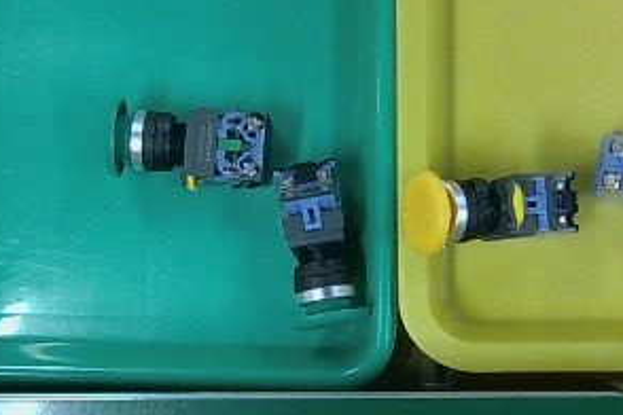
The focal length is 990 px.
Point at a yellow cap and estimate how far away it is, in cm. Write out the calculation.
Location: (429, 206)
Opposite edges: (428, 170), (428, 253)
Span in the image = 253 − 170 = 83 px
True span ≈ 3.7 cm
Distance = focal length × true span ÷ span in the image = 990 × 3.7 ÷ 83 = 44.1 cm
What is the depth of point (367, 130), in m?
0.48
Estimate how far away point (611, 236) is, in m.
0.49
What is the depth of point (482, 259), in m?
0.50
